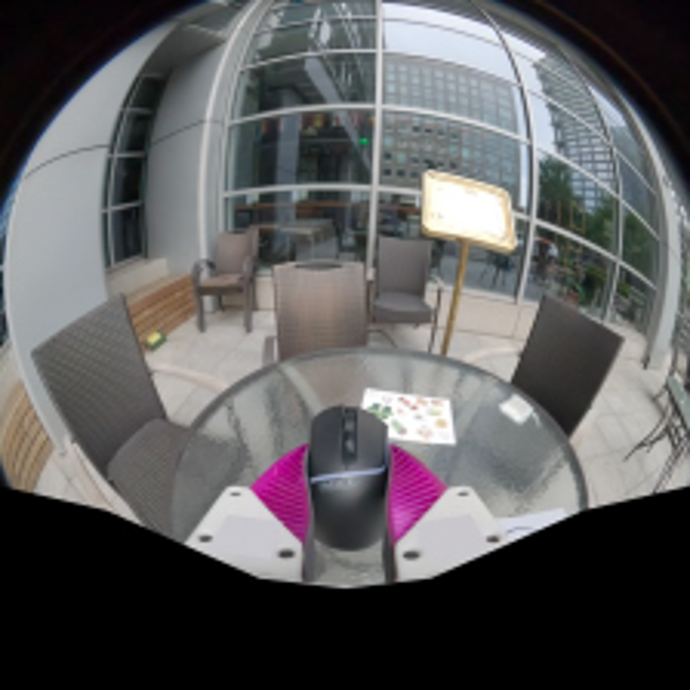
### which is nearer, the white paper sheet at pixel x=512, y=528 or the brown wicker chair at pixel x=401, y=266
It's the white paper sheet.

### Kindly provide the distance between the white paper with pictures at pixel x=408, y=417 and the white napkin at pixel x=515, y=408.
~12.4 in

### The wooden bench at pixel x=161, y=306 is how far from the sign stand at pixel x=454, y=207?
Estimated: 112.2 in.

